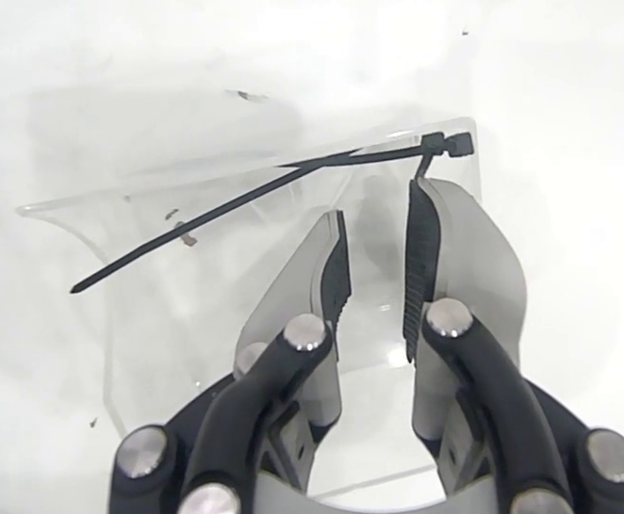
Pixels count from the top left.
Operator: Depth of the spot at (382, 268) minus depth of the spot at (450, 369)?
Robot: around 7.6cm
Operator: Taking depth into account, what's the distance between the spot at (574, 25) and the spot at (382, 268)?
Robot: around 9.5cm
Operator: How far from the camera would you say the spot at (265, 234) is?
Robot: around 14.1cm
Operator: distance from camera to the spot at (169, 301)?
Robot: around 15.0cm
